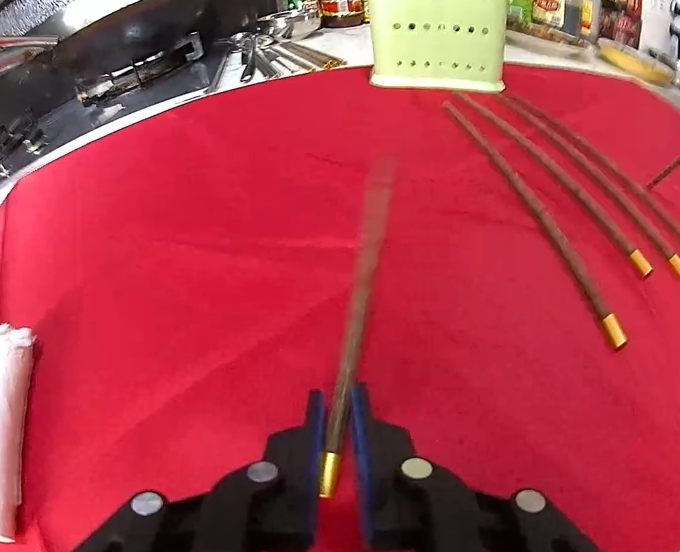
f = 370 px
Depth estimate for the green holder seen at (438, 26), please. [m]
about 0.286 m
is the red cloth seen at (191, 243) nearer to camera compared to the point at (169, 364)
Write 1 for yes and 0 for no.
0
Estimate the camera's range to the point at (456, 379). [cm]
about 13.0 cm
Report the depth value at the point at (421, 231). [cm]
about 18.7 cm
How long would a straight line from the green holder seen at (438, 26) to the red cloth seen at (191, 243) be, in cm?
about 29.8 cm
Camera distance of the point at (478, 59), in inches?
about 12.0 in
